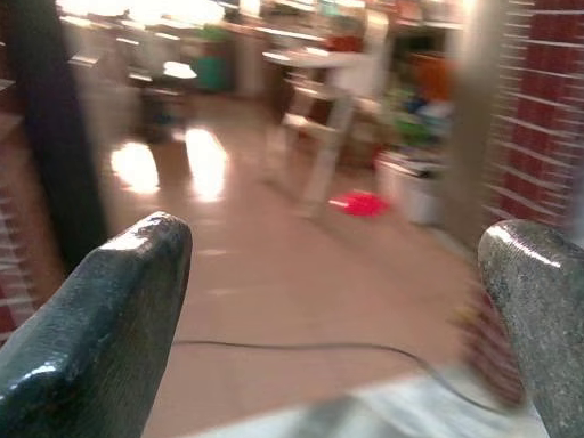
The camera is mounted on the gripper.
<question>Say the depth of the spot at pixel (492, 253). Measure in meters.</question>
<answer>Somewhere near 0.094 meters.</answer>
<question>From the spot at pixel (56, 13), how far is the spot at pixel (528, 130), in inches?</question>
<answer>Straight line: 36.7 inches.</answer>
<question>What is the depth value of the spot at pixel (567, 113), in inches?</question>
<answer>Around 32.6 inches.</answer>
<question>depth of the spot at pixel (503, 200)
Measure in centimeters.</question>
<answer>Looks like 97.7 centimeters.</answer>
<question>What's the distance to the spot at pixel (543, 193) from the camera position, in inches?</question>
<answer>Roughly 34.8 inches from the viewpoint.</answer>
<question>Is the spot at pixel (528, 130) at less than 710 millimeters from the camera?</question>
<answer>no</answer>
